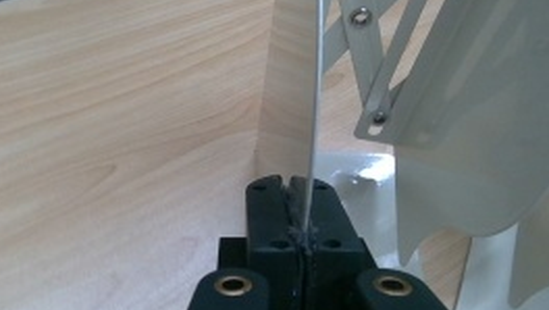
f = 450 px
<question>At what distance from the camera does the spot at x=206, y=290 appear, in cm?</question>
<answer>approximately 7.1 centimetres</answer>
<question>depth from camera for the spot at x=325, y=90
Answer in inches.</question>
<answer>approximately 12.0 inches</answer>
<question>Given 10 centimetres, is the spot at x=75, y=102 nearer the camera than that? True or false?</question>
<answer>false</answer>
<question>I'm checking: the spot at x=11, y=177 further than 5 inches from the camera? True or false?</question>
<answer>true</answer>
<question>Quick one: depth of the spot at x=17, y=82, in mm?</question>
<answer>approximately 276 millimetres</answer>
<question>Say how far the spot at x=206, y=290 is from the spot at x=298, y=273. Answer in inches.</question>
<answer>approximately 0.8 inches</answer>
